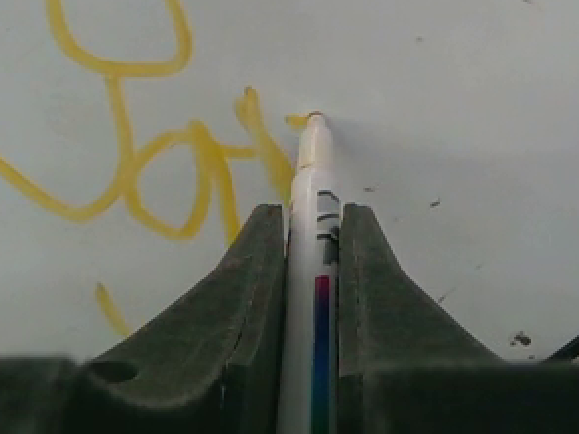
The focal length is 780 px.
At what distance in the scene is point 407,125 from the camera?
19.2cm

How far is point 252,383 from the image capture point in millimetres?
91

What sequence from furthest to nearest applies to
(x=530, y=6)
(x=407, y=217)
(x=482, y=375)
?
(x=407, y=217) → (x=530, y=6) → (x=482, y=375)

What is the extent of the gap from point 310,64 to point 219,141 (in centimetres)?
2.9

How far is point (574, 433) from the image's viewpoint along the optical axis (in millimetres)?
34

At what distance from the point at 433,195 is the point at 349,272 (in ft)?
0.30

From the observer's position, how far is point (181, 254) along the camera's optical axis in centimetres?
20.0

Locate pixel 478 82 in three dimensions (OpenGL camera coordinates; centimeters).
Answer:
(4.7, 3.4, -18.9)

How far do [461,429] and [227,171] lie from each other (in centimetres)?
16.1

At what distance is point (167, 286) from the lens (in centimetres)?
20.3

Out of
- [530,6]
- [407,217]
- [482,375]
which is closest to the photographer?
[482,375]

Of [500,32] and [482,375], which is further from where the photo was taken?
[500,32]

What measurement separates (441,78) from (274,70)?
1.62 inches

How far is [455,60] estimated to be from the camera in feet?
0.61

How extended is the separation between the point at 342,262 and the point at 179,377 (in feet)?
0.16

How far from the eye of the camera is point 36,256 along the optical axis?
19.7 centimetres

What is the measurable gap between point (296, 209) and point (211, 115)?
0.05 m

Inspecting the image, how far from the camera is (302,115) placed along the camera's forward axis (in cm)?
18.8

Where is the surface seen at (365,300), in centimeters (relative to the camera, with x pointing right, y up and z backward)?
(1.0, -1.0, -10.1)

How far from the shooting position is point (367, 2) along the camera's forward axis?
17.8 cm

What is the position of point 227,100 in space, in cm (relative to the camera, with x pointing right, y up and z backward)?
(-1.5, 2.8, -18.5)

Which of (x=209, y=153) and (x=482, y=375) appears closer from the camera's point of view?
(x=482, y=375)
